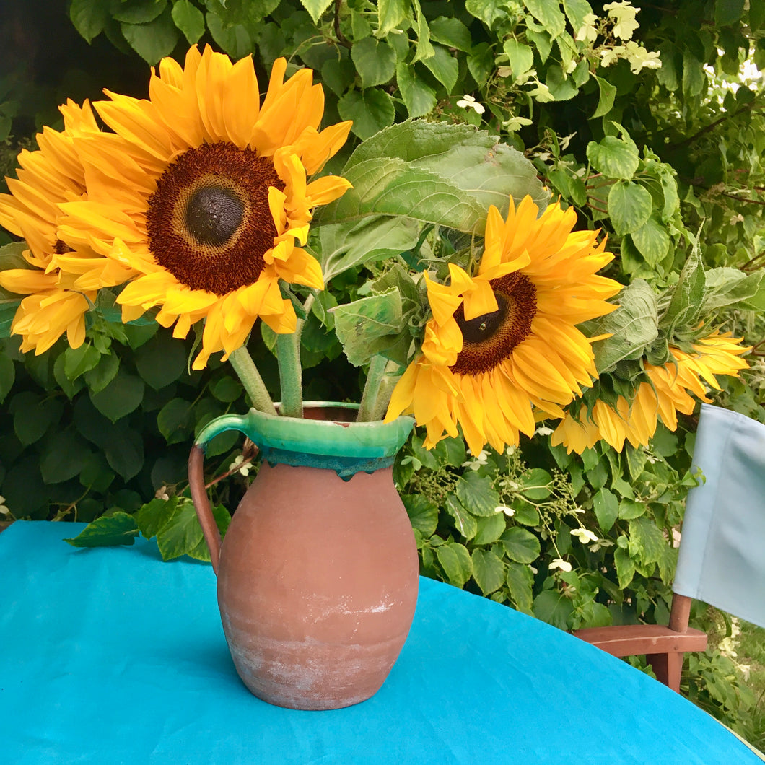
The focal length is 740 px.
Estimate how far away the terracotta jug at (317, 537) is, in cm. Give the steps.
Opposite edges: (306, 403), (308, 710)
Physical size ~ 20.3 cm
Size in pixels = sqrt((308 - 306)**2 + (710 - 403)**2) = 307 px
Depth = focal length * physical size / size in pixels = 740 * 20.3 / 307 = 48.9 cm
